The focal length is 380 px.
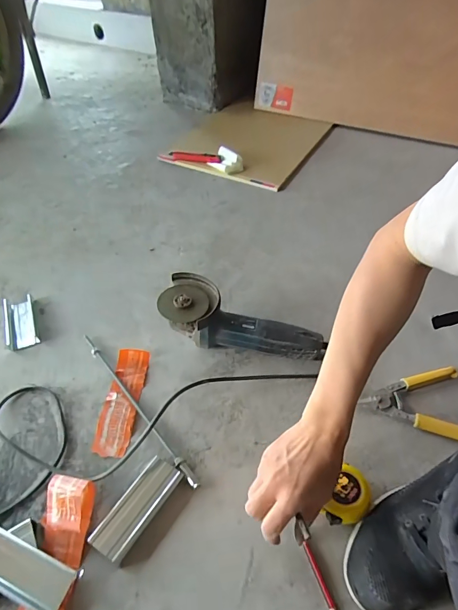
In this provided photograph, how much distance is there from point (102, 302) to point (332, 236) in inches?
20.70

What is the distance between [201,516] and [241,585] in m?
0.090

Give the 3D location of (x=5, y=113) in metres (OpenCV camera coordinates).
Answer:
(-0.704, -0.603, 1.229)

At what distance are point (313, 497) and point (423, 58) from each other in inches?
49.58

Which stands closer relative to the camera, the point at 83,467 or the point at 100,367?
the point at 83,467

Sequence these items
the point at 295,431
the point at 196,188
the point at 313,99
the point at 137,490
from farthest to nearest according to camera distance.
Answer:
the point at 313,99, the point at 196,188, the point at 137,490, the point at 295,431

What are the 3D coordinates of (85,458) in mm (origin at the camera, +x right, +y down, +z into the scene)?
(-206, 222, 536)

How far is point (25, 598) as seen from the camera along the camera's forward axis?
39.8 cm

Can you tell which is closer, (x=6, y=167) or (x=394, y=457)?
(x=394, y=457)

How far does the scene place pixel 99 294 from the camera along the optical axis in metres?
0.749

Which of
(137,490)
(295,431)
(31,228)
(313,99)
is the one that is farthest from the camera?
(313,99)

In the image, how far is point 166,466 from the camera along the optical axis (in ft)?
1.676

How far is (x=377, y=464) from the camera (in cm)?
52.3

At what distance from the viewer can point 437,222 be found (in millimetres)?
332

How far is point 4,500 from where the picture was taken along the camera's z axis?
496 millimetres

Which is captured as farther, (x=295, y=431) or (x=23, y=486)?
(x=23, y=486)

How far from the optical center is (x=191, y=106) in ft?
4.495

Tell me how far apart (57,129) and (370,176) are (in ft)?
3.373

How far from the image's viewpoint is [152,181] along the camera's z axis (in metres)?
1.040

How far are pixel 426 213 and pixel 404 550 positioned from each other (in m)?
0.366

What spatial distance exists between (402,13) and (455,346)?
99.8 cm

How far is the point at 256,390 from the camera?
1.980 ft

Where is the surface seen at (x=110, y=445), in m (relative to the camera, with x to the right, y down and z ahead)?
(-0.174, 0.206, 0.546)
